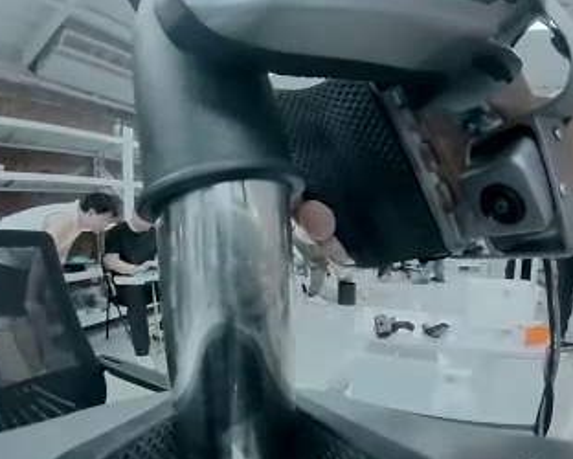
Which is nearer to the camera, would you say: the spot at pixel x=107, y=347 or the spot at pixel x=123, y=122? -> spot at pixel x=107, y=347
Using depth, how far is the spot at pixel x=401, y=386 from the spot at pixel x=111, y=212 (cm)? Number only. -> 202
what is distance of the spot at pixel x=111, y=212 to the camera
(Unit: cm) Number only. -> 159
Give me the range from the camera to the spot at pixel x=368, y=346. (Unit: cm) Number only. -> 146
